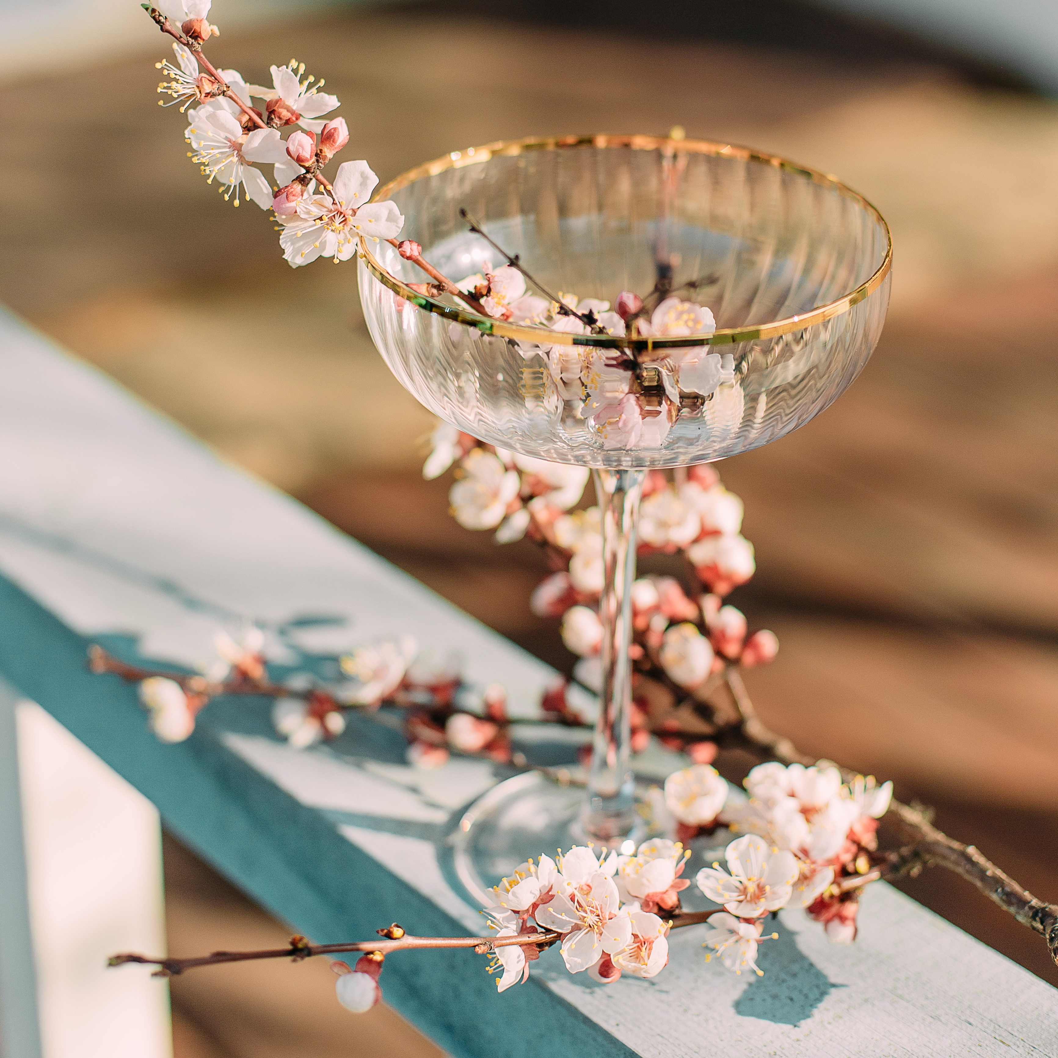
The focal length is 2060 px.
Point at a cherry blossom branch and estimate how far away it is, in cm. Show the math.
Position in the image: (373, 946)
Edge pixels: (107, 963), (716, 912)
Apparent span = sqrt((716 - 107)**2 + (963 - 912)**2) = 611 px
Physical span ~ 11.5 cm
Distance = focal length * physical span / apparent span = 2060 * 11.5 / 611 = 38.8 cm
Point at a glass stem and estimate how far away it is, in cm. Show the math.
Position in the image: (617, 663)
Edge pixels: (607, 844), (620, 470)
Apparent span = sqrt((620 - 607)**2 + (844 - 470)**2) = 374 px
Physical span ~ 8.3 cm
Distance = focal length * physical span / apparent span = 2060 * 8.3 / 374 = 45.7 cm
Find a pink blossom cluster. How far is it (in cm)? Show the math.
Position in the image: (611, 370)
Edge pixels: (458, 284), (739, 415)
Apparent span = sqrt((739 - 458)**2 + (415 - 284)**2) = 310 px
Physical span ~ 5.8 cm
Distance = focal length * physical span / apparent span = 2060 * 5.8 / 310 = 38.5 cm
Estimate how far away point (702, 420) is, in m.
0.389
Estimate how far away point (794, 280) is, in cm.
44.8
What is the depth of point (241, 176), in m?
0.376
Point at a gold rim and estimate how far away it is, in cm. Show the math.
Position in the image: (622, 342)
Edge pixels: (364, 240), (889, 257)
Apparent span = sqrt((889 - 364)**2 + (257 - 240)**2) = 525 px
Physical span ~ 10.0 cm
Distance = focal length * physical span / apparent span = 2060 * 10.0 / 525 = 39.2 cm
